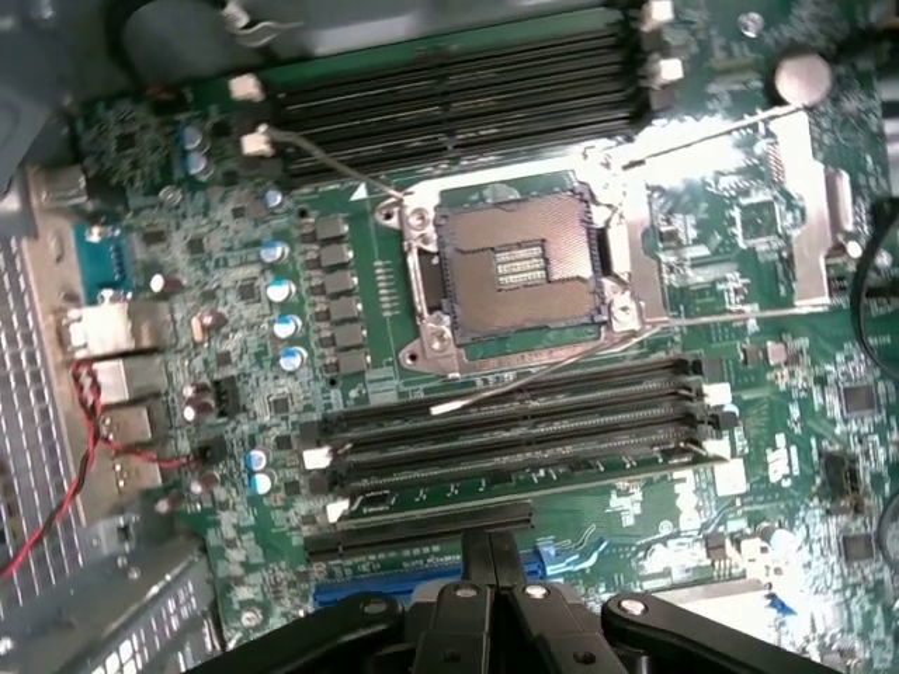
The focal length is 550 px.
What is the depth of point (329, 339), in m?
0.215
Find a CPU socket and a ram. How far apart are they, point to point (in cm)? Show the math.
CPU socket: pixel (513, 274), depth ≈ 21.2 cm
Ram: pixel (542, 441), depth ≈ 21.2 cm
Gap in the image plane ≈ 6.5 cm
Depth gap = 21.2 - 21.2 = 0.0 cm
Straight-line distance = √(gap in the image plane² + depth gap²) = √(6.5² + 0.0²) = 6.5 cm
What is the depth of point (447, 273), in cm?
21.1
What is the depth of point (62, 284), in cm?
19.4
